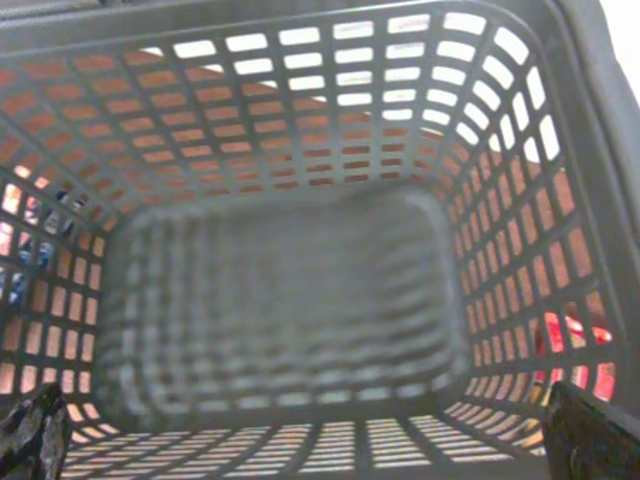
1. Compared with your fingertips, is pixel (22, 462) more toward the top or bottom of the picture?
Bottom
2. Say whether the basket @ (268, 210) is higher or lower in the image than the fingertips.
Higher
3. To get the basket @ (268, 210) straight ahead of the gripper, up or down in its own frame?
Down
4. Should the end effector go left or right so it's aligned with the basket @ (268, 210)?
left
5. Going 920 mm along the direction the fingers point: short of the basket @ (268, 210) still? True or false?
False
